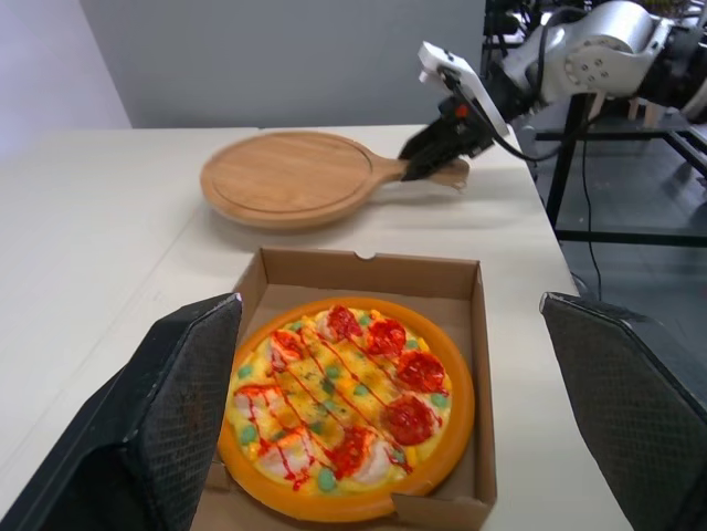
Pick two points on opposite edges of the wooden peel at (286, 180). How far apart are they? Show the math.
Real span ~ 22.5 cm
Edges: (201, 180), (398, 180)
Span in pixels = 398 - 201 = 197 px
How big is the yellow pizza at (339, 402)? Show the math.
Real span ~ 13.6 cm
Edges: (261, 472), (417, 335)
Span in pixels = sqrt((417 - 261)**2 + (472 - 335)**2) = 208 px
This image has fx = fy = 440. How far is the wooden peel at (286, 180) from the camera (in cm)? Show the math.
Distance from the camera = focal length * real span / span in pixels = 440 * 22.5 / 197 = 50.3 cm
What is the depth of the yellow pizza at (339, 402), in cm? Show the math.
Distance from the camera = focal length * real span / span in pixels = 440 * 13.6 / 208 = 28.8 cm
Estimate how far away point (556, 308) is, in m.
0.094
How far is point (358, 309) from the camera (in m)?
0.337
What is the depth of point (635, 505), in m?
0.070
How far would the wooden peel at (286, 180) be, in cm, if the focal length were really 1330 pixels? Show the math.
Distance from the camera = focal length * real span / span in pixels = 1330 * 22.5 / 197 = 151.9 cm
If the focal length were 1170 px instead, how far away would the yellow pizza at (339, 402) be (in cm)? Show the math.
Distance from the camera = focal length * real span / span in pixels = 1170 * 13.6 / 208 = 76.5 cm
